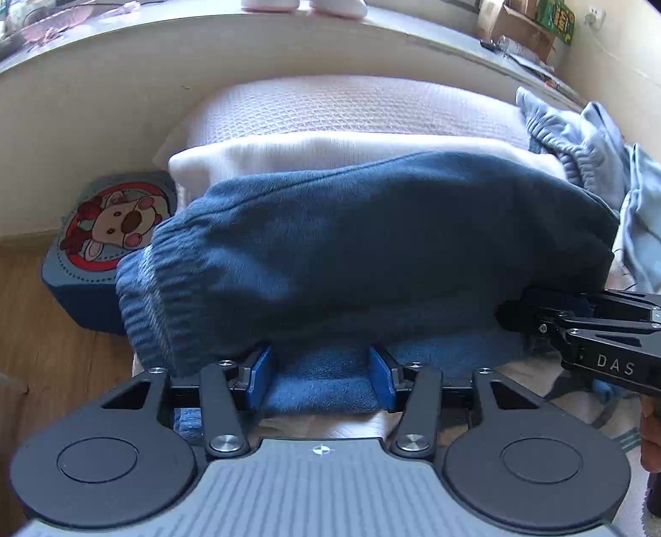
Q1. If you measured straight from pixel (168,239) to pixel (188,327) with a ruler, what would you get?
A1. ~0.046 metres

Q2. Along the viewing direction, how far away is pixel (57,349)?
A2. ~0.475 metres

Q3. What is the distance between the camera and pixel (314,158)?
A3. ~0.182 metres

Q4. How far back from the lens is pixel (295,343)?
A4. ~0.152 metres

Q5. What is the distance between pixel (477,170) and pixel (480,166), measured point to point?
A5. ~0.003 metres

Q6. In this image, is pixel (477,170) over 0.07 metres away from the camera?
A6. Yes

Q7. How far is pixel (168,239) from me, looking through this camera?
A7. ~0.148 metres

